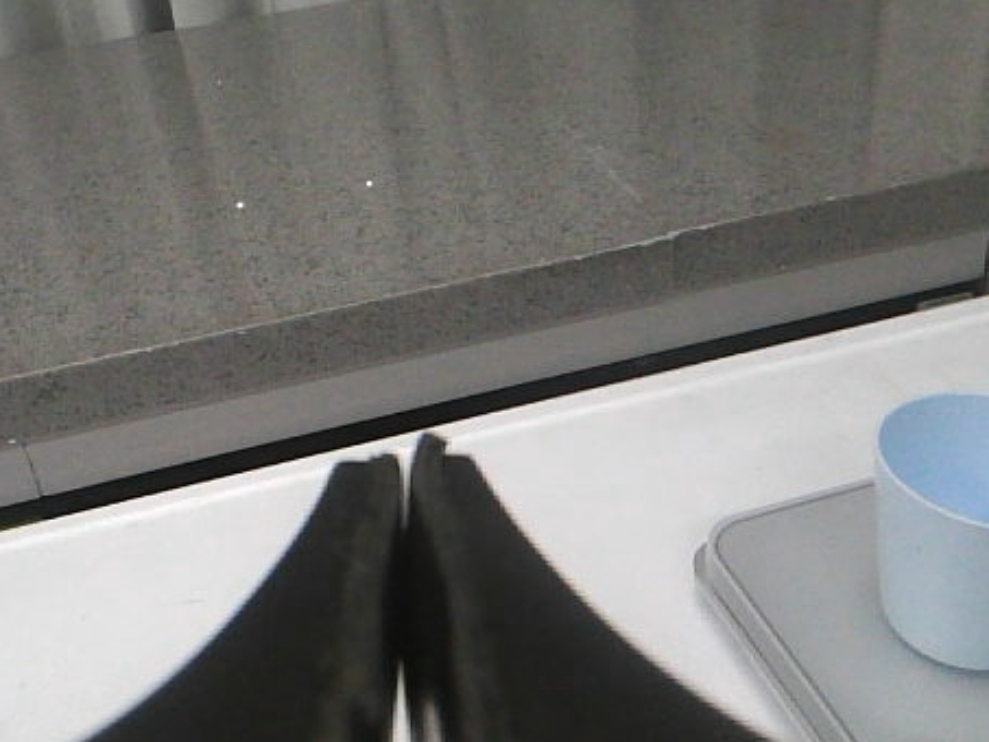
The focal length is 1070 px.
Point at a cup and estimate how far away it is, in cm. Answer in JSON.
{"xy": [983, 481], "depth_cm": 41.1}
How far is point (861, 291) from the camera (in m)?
0.67
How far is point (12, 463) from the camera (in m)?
0.58
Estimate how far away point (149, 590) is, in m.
0.54
